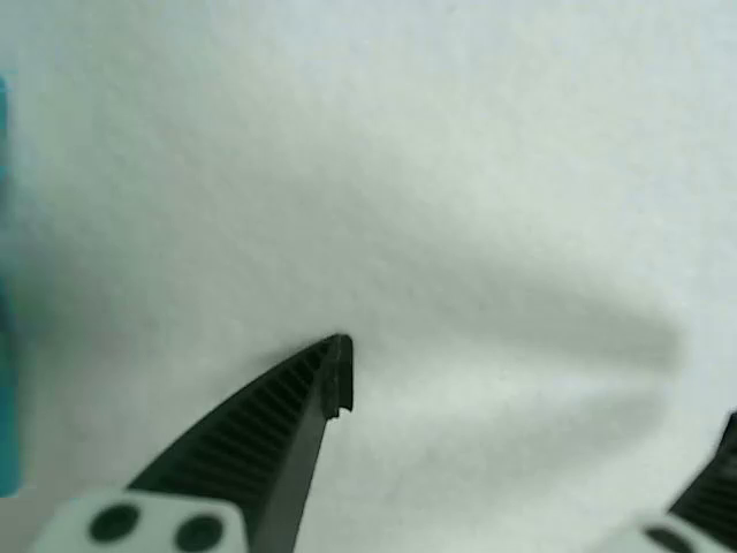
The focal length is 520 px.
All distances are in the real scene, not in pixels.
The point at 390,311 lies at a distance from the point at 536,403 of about 0.043 m.
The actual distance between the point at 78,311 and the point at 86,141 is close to 0.041 m.
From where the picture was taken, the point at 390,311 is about 0.124 m away.
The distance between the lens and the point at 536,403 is 0.129 m.
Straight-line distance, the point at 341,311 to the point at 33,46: 0.087 m.
